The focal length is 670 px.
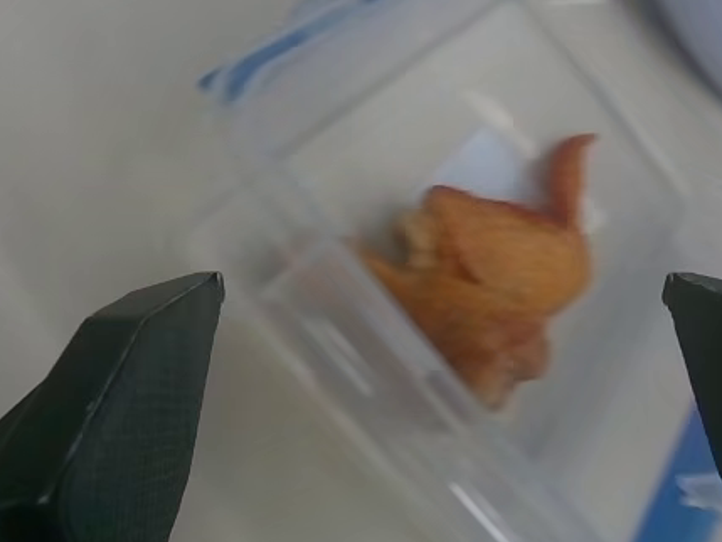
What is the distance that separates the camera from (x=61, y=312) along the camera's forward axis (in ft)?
0.394

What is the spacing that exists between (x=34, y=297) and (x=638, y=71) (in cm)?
19.5

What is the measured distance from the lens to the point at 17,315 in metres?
0.118

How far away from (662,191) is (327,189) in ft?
0.393

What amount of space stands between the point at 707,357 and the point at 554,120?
0.122 metres

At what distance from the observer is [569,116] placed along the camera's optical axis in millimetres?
198

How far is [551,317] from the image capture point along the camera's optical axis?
0.163 meters

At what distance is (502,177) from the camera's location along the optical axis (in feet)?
0.585

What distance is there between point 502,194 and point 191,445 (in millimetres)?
115

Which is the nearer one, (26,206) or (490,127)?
(26,206)

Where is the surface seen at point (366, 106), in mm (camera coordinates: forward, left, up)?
(163, -1, 41)

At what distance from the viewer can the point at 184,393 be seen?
0.085 meters

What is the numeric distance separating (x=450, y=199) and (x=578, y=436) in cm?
6.4

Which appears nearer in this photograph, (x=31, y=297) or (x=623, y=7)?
(x=31, y=297)

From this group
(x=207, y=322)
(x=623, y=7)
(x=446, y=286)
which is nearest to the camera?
(x=207, y=322)

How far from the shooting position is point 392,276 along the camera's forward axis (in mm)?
148

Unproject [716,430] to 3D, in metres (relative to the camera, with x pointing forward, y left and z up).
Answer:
(0.085, -0.047, -0.021)

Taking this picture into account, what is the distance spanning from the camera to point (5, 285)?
0.119 metres

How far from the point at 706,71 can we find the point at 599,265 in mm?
105

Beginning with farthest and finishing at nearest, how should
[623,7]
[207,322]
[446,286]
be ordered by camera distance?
[623,7], [446,286], [207,322]

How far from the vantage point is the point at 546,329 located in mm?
160

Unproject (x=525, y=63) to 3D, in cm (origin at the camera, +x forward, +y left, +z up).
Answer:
(19.6, -5.0, 6.3)

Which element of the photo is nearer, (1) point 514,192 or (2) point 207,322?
(2) point 207,322
